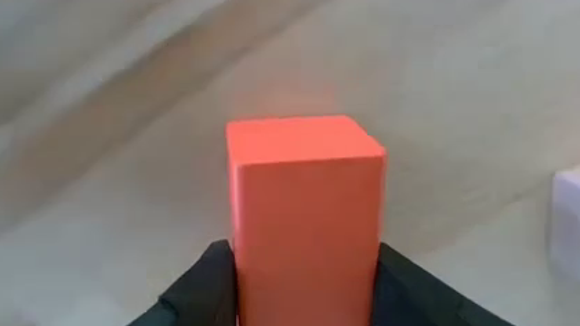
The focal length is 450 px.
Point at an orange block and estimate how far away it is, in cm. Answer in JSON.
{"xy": [307, 162], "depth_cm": 8.3}
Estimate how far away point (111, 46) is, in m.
0.096
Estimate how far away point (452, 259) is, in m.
0.131
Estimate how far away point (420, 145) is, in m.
0.115
